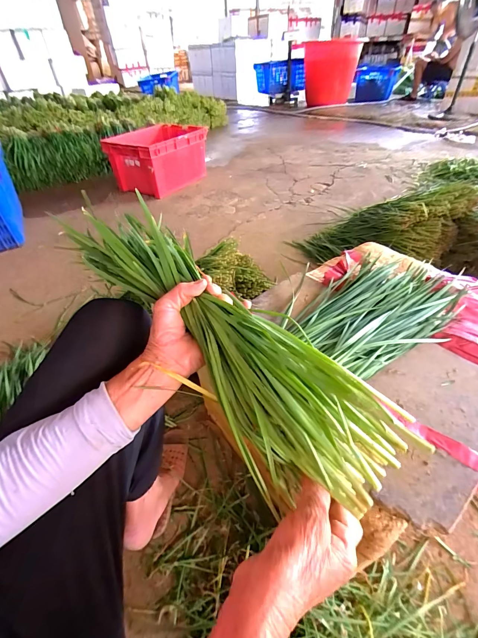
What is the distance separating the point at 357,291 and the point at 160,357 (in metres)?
0.416

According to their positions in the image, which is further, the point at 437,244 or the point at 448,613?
the point at 437,244

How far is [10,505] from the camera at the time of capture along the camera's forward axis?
26.0 cm

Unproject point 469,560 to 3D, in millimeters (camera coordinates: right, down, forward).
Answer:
(426, 446, 550)

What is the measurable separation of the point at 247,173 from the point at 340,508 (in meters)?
2.334

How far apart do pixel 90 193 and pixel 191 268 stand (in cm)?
224.6

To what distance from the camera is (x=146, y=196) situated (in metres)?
1.905

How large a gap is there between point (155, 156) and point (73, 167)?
911mm

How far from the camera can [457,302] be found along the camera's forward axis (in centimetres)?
55.2

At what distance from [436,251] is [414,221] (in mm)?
128

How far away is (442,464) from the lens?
1.229 feet

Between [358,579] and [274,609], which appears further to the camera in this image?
[358,579]

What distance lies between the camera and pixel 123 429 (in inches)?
11.54

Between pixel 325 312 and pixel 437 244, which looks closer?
pixel 325 312

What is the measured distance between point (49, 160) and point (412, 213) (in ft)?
7.598

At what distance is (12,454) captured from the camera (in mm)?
275

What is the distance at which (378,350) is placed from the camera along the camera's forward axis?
1.509 feet

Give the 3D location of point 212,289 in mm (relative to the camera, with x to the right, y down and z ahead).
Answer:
(-30, -34, 340)

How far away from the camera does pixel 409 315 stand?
524mm

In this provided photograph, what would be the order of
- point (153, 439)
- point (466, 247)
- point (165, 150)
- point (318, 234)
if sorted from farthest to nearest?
1. point (165, 150)
2. point (318, 234)
3. point (466, 247)
4. point (153, 439)

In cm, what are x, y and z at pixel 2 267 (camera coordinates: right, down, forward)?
(-108.5, -23.8, 136.5)

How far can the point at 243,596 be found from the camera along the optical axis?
0.198 meters

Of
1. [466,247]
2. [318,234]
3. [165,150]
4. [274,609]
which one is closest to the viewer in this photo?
[274,609]
